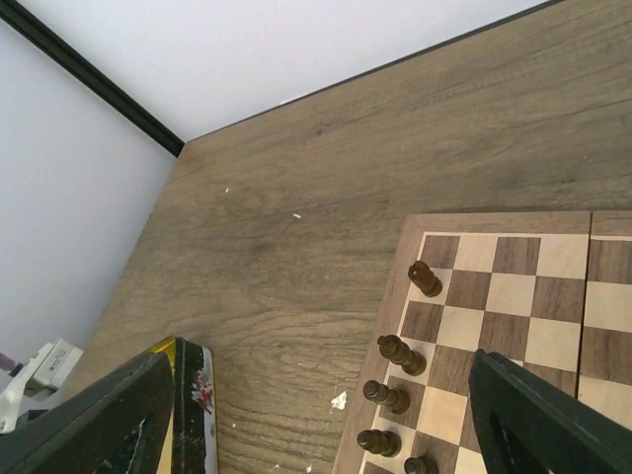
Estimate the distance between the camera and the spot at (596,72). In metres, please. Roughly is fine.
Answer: Approximately 0.35 m.
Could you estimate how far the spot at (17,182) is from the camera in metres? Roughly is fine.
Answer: Approximately 0.63 m.
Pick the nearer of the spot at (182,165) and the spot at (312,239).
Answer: The spot at (312,239).
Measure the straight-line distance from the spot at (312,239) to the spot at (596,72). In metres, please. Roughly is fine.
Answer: Approximately 0.32 m.
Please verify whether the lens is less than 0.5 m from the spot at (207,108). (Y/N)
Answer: N.
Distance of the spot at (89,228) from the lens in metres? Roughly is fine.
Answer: Approximately 0.72 m.
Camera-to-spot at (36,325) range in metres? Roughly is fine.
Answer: Approximately 0.63 m.
